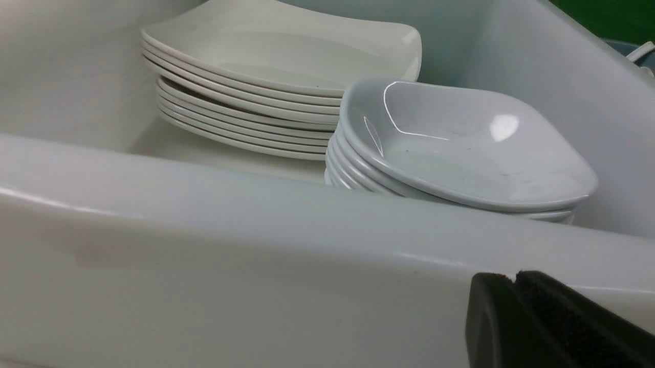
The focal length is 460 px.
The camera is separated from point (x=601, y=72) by 32.9 cm.
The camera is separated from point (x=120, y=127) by 38.5 cm.
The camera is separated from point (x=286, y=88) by 36.6 cm.
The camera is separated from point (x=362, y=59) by 47.1 cm.
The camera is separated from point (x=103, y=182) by 13.2 cm.
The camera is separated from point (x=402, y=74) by 45.0 cm.
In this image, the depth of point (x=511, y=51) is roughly 49.1 cm.
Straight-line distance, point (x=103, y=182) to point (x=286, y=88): 24.9 cm.
